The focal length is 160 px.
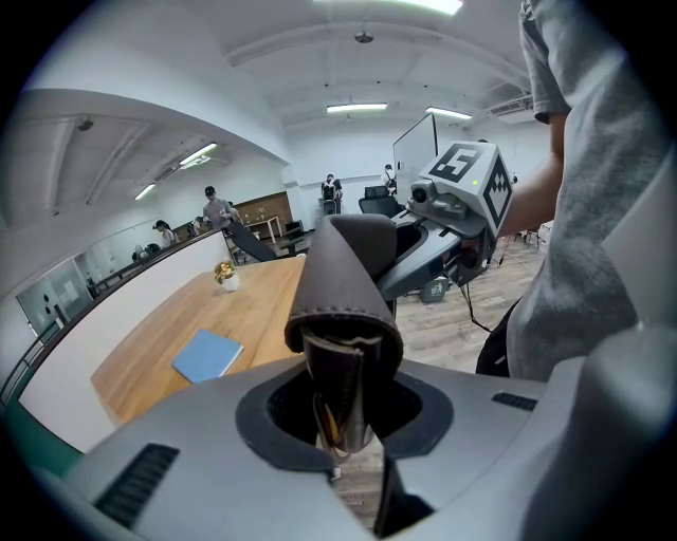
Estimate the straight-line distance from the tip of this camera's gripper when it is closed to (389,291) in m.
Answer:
0.053

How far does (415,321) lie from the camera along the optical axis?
131.8 centimetres

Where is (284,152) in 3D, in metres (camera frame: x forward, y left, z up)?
(3.389, 1.384, 3.007)

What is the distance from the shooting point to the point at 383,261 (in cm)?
13.7

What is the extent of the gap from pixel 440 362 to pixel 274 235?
5096 mm

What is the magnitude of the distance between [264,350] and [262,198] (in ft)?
17.140

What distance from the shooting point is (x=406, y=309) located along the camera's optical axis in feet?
4.838

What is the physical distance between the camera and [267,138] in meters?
2.429

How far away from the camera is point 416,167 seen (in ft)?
4.756

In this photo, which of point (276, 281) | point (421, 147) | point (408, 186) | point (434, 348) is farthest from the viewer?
point (408, 186)

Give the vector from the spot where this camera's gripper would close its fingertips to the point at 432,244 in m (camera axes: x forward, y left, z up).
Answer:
(0.021, -0.076, 0.077)

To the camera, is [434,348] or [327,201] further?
[327,201]

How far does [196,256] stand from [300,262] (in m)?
0.922

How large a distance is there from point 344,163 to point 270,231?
2902mm

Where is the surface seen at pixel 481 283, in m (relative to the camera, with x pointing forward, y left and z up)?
(1.599, -1.784, -0.159)

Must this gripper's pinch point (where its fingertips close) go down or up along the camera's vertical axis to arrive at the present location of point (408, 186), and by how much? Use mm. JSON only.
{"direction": "up", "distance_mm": 1108}

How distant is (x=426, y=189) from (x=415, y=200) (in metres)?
0.021

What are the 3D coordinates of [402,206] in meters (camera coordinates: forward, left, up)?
(2.134, -0.924, 0.937)

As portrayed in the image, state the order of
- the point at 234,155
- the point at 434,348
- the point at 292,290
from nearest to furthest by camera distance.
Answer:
the point at 292,290, the point at 434,348, the point at 234,155

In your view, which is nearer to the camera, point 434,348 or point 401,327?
point 434,348

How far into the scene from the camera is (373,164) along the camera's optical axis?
3978 mm

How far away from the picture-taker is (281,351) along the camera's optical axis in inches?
14.20

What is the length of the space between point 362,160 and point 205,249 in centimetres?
444.6

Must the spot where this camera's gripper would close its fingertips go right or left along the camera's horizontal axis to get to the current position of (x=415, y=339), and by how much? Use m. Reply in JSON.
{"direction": "right", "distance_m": 0.608}

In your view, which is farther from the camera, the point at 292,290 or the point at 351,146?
the point at 351,146

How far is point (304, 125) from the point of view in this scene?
11.382 ft

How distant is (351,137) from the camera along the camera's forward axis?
12.019 ft
